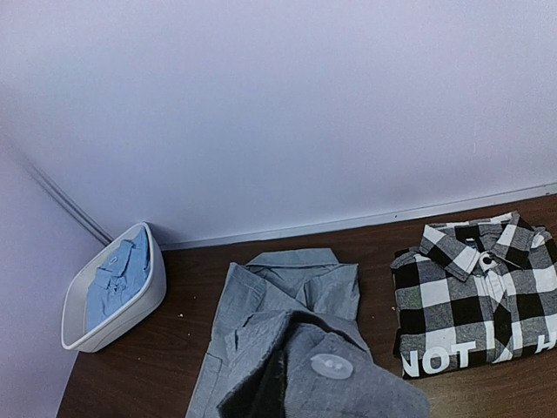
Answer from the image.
[request] which is deeper the spot at pixel (519, 105) or the spot at pixel (129, 380)
Tell me briefly.
[reply] The spot at pixel (129, 380) is deeper.
[request] Depth of the spot at pixel (268, 171) from the viewer? No need to be exact. Tell me briefly.
[reply] Somewhere near 515 millimetres.
[request] Which is the far one, the spot at pixel (512, 279) or the spot at pixel (27, 178)? Tell me briefly.
[reply] the spot at pixel (27, 178)
[request] Check which of the spot at pixel (155, 43) and the spot at pixel (70, 92) is farther from the camera. Tell me briefly.
[reply] The spot at pixel (70, 92) is the farther one.
[request] Roughly how far is the spot at pixel (129, 380) from the spot at pixel (268, 171) in the actual scene? No need to be exact. Tell me briefly.
[reply] roughly 520 millimetres
[request] Measure the spot at pixel (519, 105) to the spot at pixel (512, 279), straight line. No need to be exact. Tell me briefly.
[reply] approx 249 millimetres
